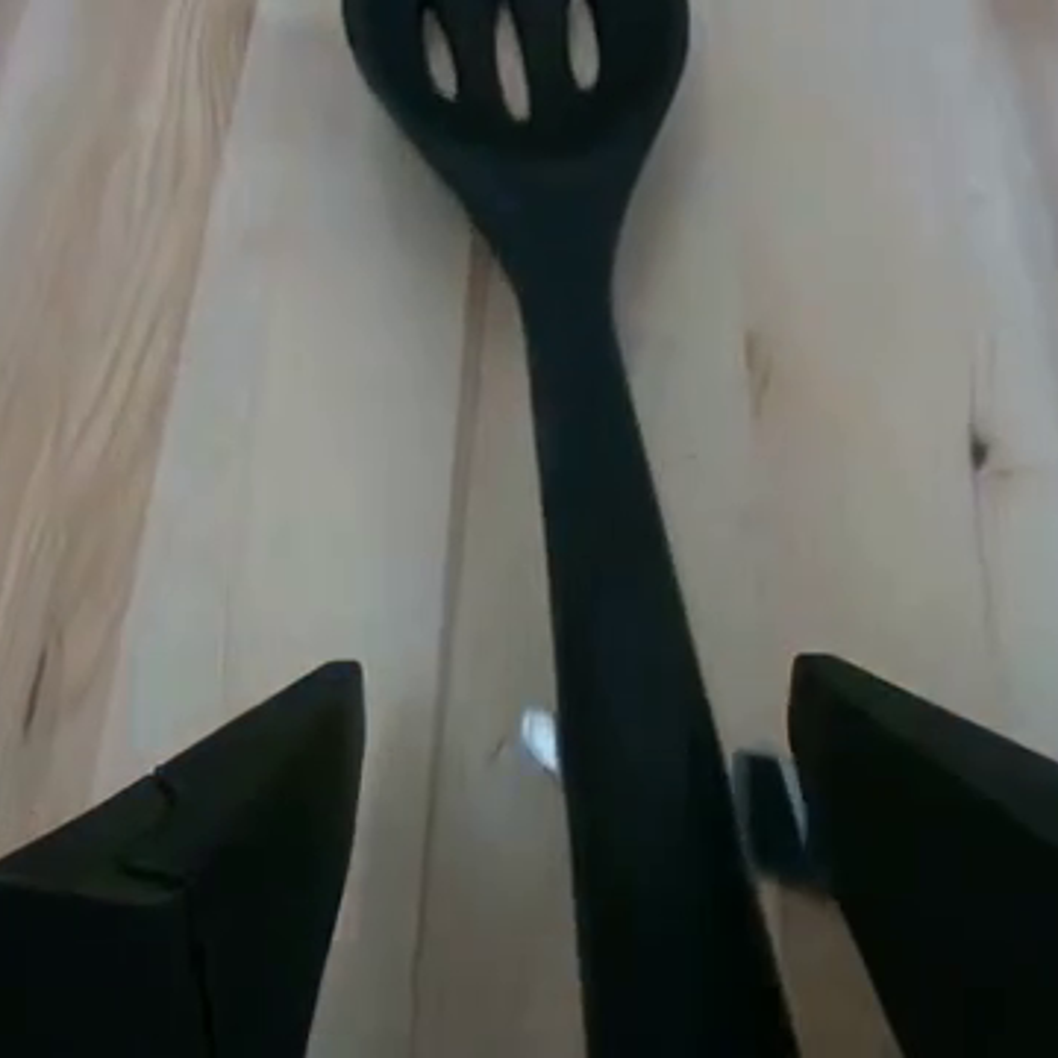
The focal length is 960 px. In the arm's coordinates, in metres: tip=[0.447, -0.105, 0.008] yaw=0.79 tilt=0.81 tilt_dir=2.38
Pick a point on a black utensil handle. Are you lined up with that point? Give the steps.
Black utensil handle: at (683, 997)
Going straight down, the gripper lands at: (588, 715)
Gap right in the image ≈ 0.009 m
Gap up in the image ≈ -0.030 m
Image right, in the arm's axes = (cos(yaw), sin(yaw)) = (cos(0.79), sin(0.79)) = (0.704, 0.710)
Image up, in the arm's axes = (-sin(yaw), cos(yaw)) = (-0.710, 0.704)
Move = gap right · image right + gap up · image up = 0.009 · (0.704, 0.710) + (-0.030) · (-0.710, 0.704) = (0.028, -0.015) m
New position = tip + move = (0.447, -0.105) + (0.028, -0.015) = (0.475, -0.120) m
Distance to move = √(0.028² + (-0.015)²) = 0.032 m
Lined up (within 0.02 m)? 0.032 ≥ 0.02, so no
